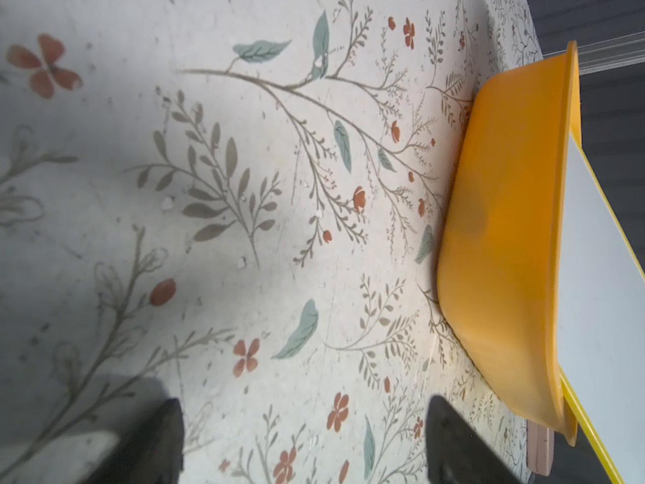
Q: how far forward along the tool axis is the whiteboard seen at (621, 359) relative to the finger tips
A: Approx. 0.141 m.
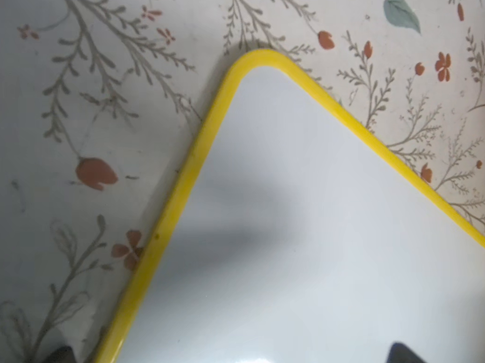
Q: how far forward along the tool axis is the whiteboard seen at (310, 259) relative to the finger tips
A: Approx. 0.047 m.
